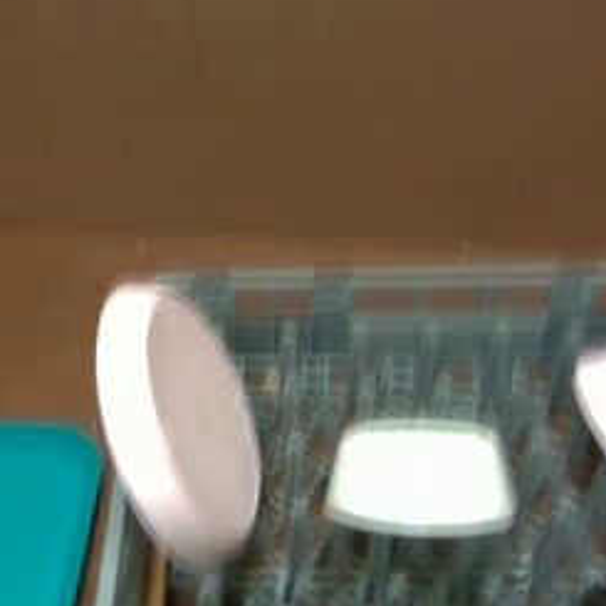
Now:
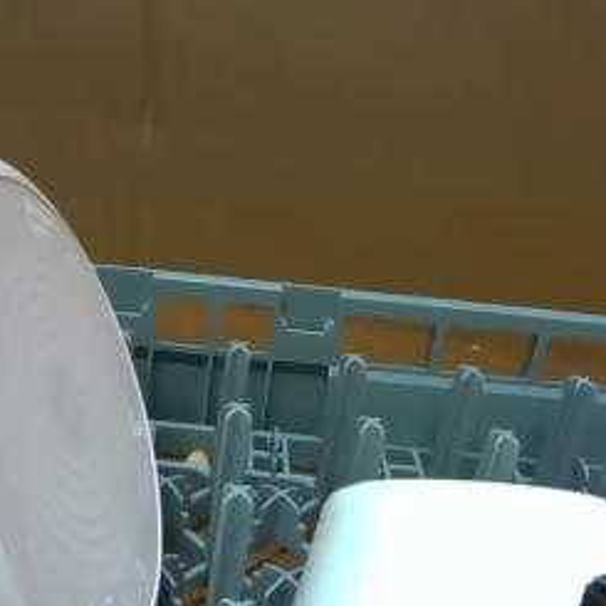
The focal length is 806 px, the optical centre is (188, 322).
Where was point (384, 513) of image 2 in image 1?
[367, 452]
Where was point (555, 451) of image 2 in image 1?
[496, 359]
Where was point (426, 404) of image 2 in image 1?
[411, 340]
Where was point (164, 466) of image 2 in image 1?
[251, 393]
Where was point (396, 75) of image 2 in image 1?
[390, 69]
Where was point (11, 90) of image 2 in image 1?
[101, 107]
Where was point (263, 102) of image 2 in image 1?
[291, 98]
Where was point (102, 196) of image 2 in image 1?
[178, 173]
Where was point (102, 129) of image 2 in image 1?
[173, 128]
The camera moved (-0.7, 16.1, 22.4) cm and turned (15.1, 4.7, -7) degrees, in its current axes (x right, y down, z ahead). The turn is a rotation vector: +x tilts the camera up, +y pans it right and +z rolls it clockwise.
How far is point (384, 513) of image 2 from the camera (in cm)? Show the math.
Same point in image 1: (367, 452)
Lens distortion: small
Without the rotation = (367, 452) rotated by (-15.1, -4.7, 7) degrees = (279, 700)
Disparity in y = 700 − 513 = 187 px
Pixels from centre = 700 − 322 = 378 px
Depth = (focal length × move down − pixels from centre × move ahead) / disparity = (806 × 16.1 − 378 × 22.4) / 187 = (12976.6 − 8467.2) / 187 = 4509.4 / 187 = 24.1 cm
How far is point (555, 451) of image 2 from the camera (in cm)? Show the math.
Same point in image 1: (496, 359)
Lens distortion: small
Without the rotation = (496, 359) rotated by (-15.1, -4.7, 7) degrees = (416, 610)
Disparity in y = 610 − 451 = 159 px
Pixels from centre = 610 − 322 = 288 px
Depth = (focal length × move down − pixels from centre × move ahead) / disparity = (806 × 16.1 − 288 × 22.4) / 159 = (12976.6 − 6451.2) / 159 = 6525.4 / 159 = 41.0 cm
